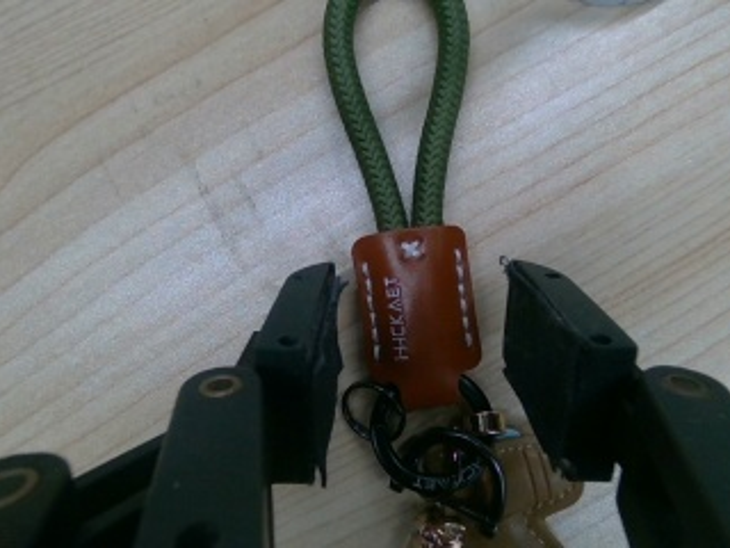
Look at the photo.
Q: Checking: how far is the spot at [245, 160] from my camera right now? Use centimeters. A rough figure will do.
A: The spot at [245, 160] sits about 12 cm away.
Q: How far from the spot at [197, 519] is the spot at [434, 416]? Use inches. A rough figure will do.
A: Straight line: 3 in.
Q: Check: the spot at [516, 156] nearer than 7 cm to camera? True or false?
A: False
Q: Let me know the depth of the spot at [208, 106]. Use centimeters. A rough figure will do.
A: Roughly 12 cm from the viewpoint.
